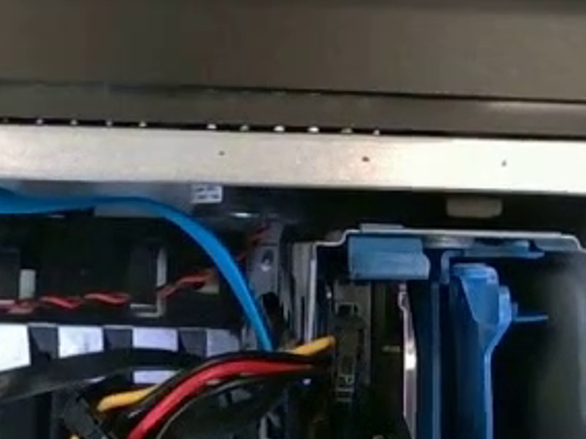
Estimate depth: the spot at pixel (x=3, y=259). Give it in inches. Digits only.
9
What's the 3D distance the spot at pixel (x=191, y=309) to the spot at pixel (x=1, y=108)? Give it in inches. Digits only.
3
The spot at pixel (x=193, y=106) or the spot at pixel (x=179, y=297), which one's closer?
spot at pixel (x=193, y=106)
What distance separates the spot at pixel (x=514, y=75) from the camera? Give it in inches. Digits only.
6
